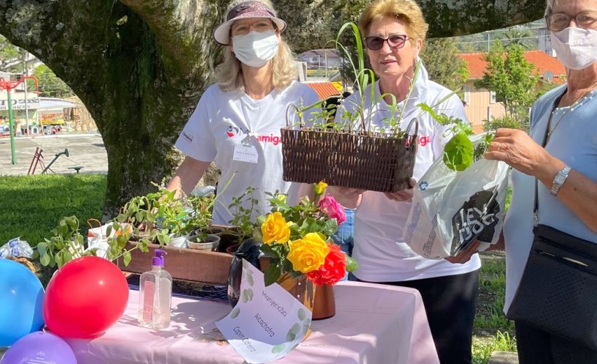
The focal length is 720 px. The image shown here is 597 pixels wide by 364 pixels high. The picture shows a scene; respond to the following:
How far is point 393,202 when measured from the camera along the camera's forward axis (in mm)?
2727

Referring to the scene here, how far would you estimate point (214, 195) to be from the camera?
9.37 ft

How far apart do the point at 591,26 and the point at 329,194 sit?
1052 mm

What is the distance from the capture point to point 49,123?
49318 mm

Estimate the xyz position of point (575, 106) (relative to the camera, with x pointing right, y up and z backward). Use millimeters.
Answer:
(793, 215, -2041)

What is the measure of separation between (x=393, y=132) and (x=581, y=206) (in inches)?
26.6

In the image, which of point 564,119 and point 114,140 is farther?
point 114,140

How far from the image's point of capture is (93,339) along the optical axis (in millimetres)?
2215

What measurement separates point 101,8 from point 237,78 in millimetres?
2967

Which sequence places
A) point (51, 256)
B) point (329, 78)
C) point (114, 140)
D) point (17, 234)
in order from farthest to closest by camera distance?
point (17, 234) > point (114, 140) > point (329, 78) > point (51, 256)

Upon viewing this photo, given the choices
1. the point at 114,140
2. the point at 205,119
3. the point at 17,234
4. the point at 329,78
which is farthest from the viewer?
the point at 17,234

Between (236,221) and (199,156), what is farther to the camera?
(199,156)

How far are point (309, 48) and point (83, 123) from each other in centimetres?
4566

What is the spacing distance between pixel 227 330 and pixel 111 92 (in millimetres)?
4081

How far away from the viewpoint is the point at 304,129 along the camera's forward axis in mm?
2460

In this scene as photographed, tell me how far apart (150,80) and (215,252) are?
11.0 ft

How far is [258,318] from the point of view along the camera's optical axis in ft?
7.03

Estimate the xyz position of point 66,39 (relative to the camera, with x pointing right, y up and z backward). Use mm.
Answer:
(-1838, 1130, -5814)

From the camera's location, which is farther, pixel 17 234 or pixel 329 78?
pixel 17 234

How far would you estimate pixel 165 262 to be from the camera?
2498mm

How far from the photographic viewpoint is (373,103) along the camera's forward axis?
8.72 feet

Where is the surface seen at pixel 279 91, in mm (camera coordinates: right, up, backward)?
(-80, 390, -3124)

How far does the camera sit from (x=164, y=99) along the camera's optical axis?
5474 mm
